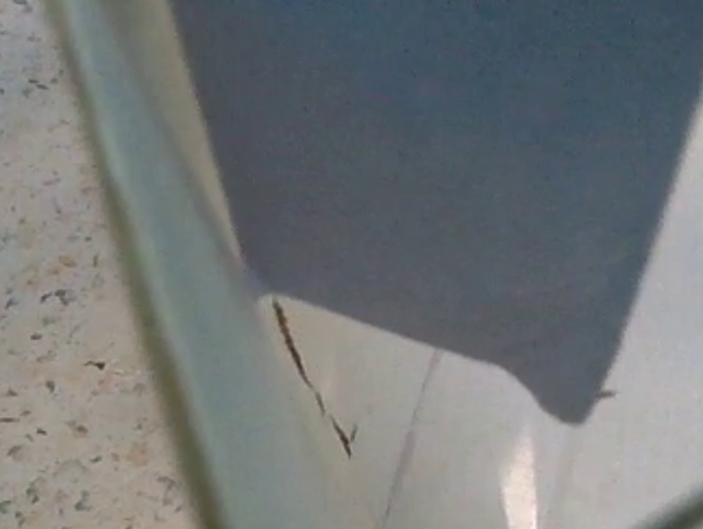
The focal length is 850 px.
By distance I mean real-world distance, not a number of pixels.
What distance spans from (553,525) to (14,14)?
156 mm

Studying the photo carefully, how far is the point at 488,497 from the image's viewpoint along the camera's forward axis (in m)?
0.153

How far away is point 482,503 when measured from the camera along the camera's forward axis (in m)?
0.152

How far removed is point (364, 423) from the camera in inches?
6.18

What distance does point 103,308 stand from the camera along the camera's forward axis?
16.8cm

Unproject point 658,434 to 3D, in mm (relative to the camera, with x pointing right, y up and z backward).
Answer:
(62, -34, -162)

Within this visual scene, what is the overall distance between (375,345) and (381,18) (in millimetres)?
121

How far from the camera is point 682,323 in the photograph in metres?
0.174

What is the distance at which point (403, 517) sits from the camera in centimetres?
15.0

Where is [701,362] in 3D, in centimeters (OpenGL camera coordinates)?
(7.4, -2.0, -17.0)

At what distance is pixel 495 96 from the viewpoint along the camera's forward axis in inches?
1.82

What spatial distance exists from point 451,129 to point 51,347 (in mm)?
133

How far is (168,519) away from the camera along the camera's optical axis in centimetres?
15.1

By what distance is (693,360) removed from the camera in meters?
0.170

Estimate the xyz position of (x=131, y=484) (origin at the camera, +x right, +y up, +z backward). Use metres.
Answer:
(-0.038, -0.039, -0.153)
